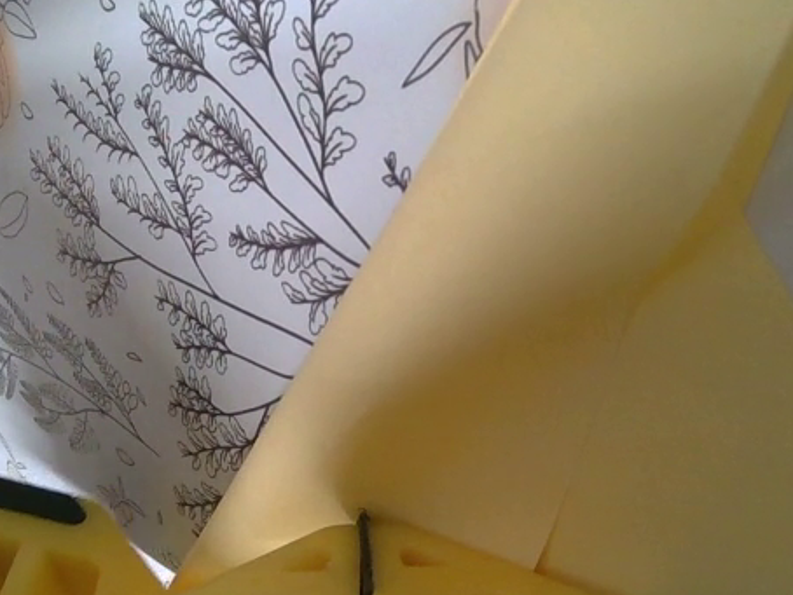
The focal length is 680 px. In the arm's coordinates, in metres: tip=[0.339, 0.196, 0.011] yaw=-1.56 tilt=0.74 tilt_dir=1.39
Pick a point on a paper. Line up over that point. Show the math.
Paper: pixel (441, 410)
Spot straight below the gripper: (373, 550)
Error right in the image ≈ 0.012 m
Error up in the image ≈ 0.027 m
Image right, in the arm's axes = (cos(yaw), sin(yaw)) = (cos(-1.56), sin(-1.56)) = (0.011, -1.000)
Image up, in the arm's axes = (-sin(yaw), cos(yaw)) = (1.000, 0.011)
Move = error right · image right + error up · image up = 0.012 · (0.011, -1.000) + 0.027 · (1.000, 0.011) = (0.027, -0.012) m
Target = tip + move = (0.339, 0.196) + (0.027, -0.012) = (0.366, 0.184) m
Length of the move = √(0.027² + (-0.012)²) = 0.030 m
Lined up before moving (within 0.02 m)? 0.030 ≥ 0.02, so no
